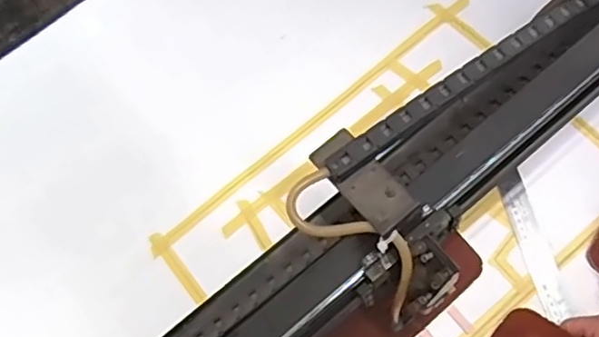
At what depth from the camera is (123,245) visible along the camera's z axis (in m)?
0.925

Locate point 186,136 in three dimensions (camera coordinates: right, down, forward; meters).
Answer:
(-0.168, -0.046, 0.995)

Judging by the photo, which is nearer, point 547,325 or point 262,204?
point 547,325

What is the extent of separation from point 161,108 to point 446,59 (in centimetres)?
45.9

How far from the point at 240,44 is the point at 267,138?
15.6 centimetres

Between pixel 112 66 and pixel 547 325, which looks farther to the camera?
pixel 112 66

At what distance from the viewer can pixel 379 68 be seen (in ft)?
2.534

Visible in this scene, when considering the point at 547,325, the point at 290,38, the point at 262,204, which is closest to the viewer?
the point at 547,325

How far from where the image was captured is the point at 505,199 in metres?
0.680

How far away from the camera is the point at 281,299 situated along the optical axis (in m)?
0.531

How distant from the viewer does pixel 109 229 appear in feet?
3.064

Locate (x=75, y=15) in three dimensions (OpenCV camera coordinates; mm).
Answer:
(-321, -219, 988)

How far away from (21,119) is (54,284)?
24.3 cm

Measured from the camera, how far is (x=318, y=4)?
0.981 m

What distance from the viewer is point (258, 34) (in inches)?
39.46

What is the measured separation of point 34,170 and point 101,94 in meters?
0.146

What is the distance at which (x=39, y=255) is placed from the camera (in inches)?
35.03

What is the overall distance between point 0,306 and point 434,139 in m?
0.598

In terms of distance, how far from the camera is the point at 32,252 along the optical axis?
88.8 centimetres

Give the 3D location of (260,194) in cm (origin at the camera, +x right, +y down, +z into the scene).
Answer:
(-4.2, 3.2, 73.7)

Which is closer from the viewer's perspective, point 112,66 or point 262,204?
point 262,204

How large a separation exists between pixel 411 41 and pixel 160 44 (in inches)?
16.35

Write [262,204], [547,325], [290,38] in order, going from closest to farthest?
[547,325] → [262,204] → [290,38]
